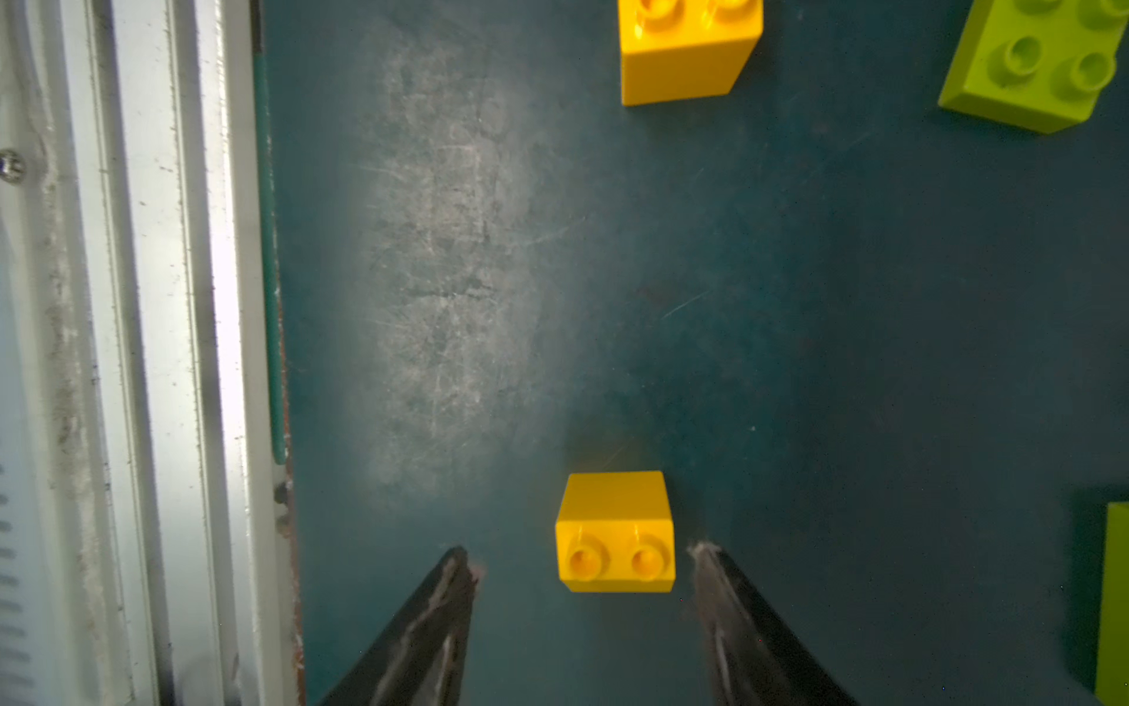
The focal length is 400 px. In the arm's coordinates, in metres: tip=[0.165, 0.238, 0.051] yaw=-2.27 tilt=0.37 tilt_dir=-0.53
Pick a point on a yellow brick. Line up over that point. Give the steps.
Yellow brick: pixel (613, 520)
Where the gripper would land: (588, 569)
Gap right in the picture ~ 0.007 m
Gap up in the picture ~ 0.011 m
Picture right, in the arm's axes = (cos(yaw), sin(yaw)) = (cos(-2.27), sin(-2.27)) = (-0.644, -0.765)
Picture up, in the arm's axes = (-sin(yaw), cos(yaw)) = (0.765, -0.644)
Move = gap right * picture right + gap up * picture up = 0.007 * (-0.644, -0.765) + 0.011 * (0.765, -0.644) = (0.004, -0.012) m
New position = tip + move = (0.165, 0.238) + (0.004, -0.012) = (0.169, 0.226) m
Distance to move = sqrt(0.004**2 + (-0.012)**2) = 0.013 m
Lined up before moving (within 0.02 m)? 0.013 < 0.02, so yes
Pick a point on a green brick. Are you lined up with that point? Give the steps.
Green brick: pixel (1032, 67)
Where the gripper would land: (588, 569)
Gap right in the picture ~ 0.112 m
Gap up in the picture ~ 0.117 m
Picture right, in the arm's axes = (cos(yaw), sin(yaw)) = (cos(-2.27), sin(-2.27)) = (-0.644, -0.765)
Picture up, in the arm's axes = (-sin(yaw), cos(yaw)) = (0.765, -0.644)
Move = gap right * picture right + gap up * picture up = 0.112 * (-0.644, -0.765) + 0.117 * (0.765, -0.644) = (0.017, -0.161) m
New position = tip + move = (0.165, 0.238) + (0.017, -0.161) = (0.182, 0.077) m
Distance to move = sqrt(0.017**2 + (-0.161)**2) = 0.162 m
Lined up (within 0.02 m)? 0.162 >= 0.02, so no
